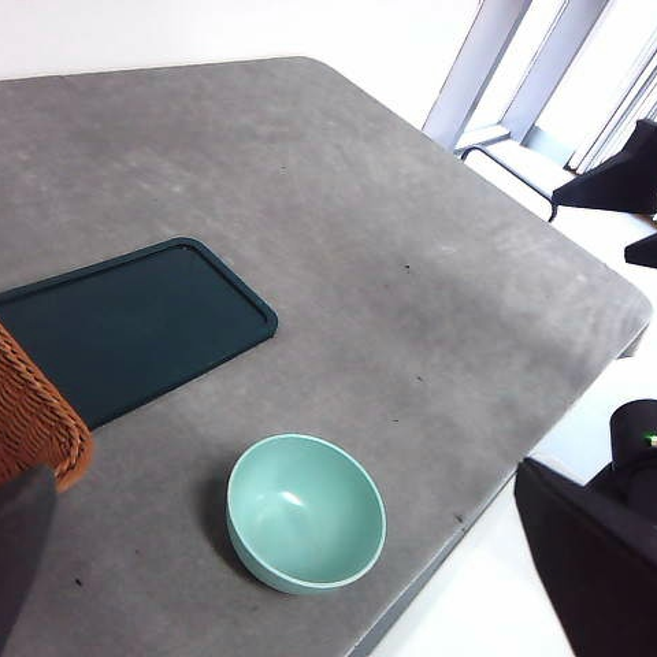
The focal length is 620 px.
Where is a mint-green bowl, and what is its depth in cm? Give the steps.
Pixel: (307, 523)
Edge pixels: (306, 435), (306, 593)
Size in pixels = 593 - 435 = 158 px
Real size ≈ 11.8 cm
Distance from the camera = focal length * real size / size in pixels = 620 * 11.8 / 158 = 46.3 cm
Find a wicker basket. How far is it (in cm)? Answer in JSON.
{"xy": [14, 420], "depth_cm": 44.7}
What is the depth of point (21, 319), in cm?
54.8
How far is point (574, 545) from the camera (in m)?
0.100
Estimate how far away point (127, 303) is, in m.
0.601
